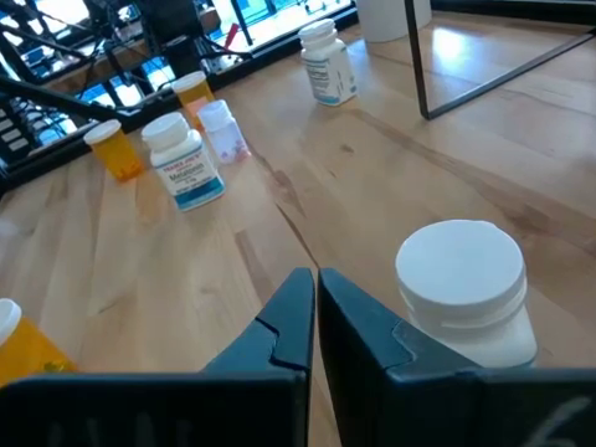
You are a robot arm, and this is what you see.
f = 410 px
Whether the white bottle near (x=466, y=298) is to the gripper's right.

yes

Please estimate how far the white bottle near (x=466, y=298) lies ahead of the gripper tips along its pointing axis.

0.7 centimeters

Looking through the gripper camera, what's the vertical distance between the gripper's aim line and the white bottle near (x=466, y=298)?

down 0.5 centimeters

